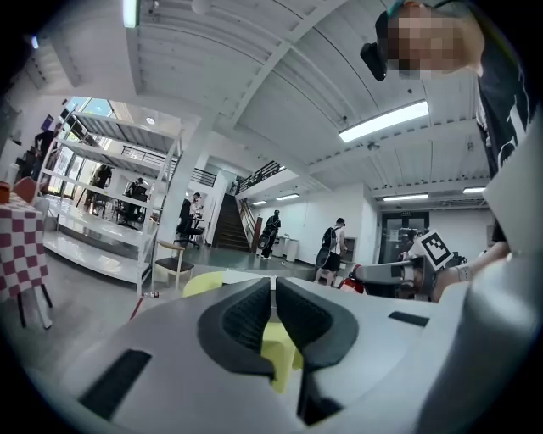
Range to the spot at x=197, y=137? about 167cm
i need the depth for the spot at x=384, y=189 about 290cm
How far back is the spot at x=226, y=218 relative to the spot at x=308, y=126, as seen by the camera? about 267cm
